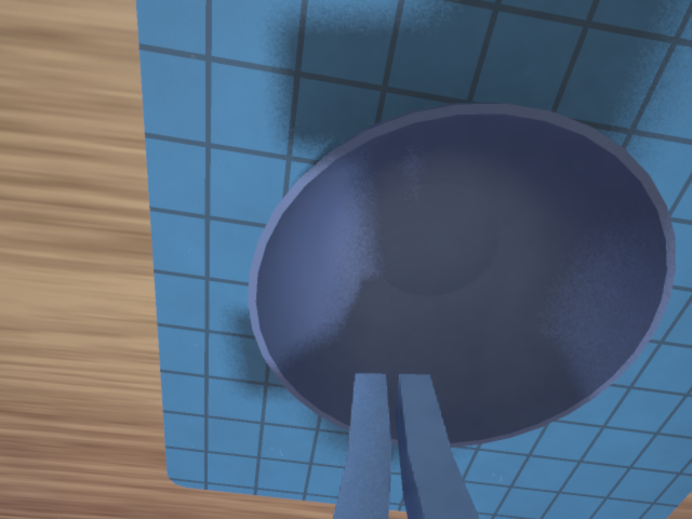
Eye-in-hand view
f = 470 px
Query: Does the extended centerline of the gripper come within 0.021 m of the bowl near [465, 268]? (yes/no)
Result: No
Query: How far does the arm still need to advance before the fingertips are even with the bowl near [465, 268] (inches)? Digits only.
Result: 3.6
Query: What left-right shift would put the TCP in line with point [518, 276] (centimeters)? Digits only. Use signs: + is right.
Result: 6.9
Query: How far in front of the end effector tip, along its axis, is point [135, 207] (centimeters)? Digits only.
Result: 9.7
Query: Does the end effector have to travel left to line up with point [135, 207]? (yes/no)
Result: Yes
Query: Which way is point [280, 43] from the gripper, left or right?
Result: left
